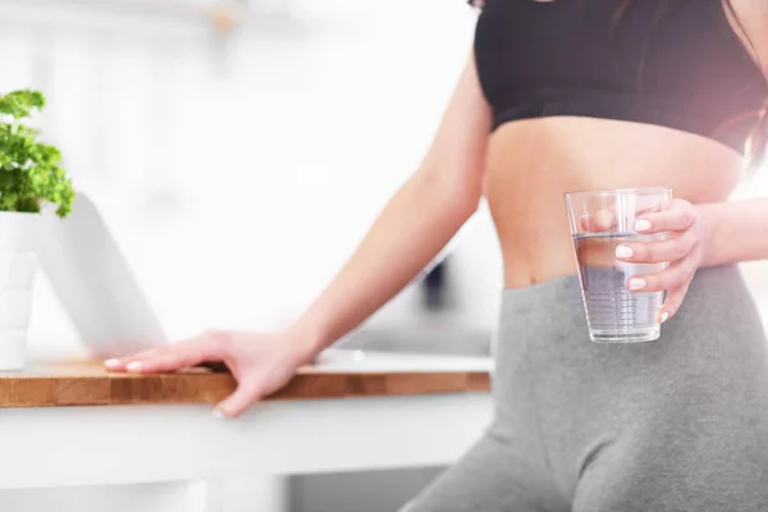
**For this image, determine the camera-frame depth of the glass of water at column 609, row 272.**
Estimated at 4.3 feet.

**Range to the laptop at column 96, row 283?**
It's roughly 6.0 feet from the lens.

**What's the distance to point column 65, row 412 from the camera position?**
5.1 feet, roughly.

